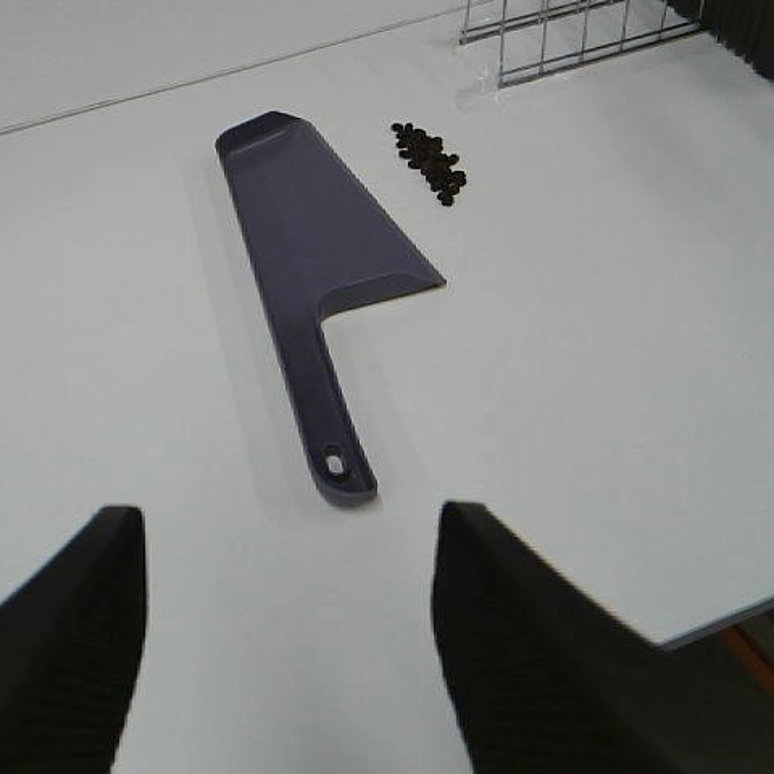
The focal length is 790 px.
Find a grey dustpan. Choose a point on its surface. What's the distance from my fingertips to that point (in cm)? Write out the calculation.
Where the fingertips would meet: at (286, 561), depth: about 12.1 cm
Grey dustpan: at (320, 278), depth: about 51.9 cm
Ahead = object depth - fingertip depth = 51.9 - 12.1 = 39.8 cm
Right of the fingertips: about 2.2 cm
Down from the fingertips: about -8.0 cm
Total distance = sqrt(ahead^2 + right^2 + down^2) = sqrt(39.8^2 + 2.2^2 + (-8.0)^2) = 40.7 cm
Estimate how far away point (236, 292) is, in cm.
52.7
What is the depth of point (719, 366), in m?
0.446
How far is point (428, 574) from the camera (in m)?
0.385
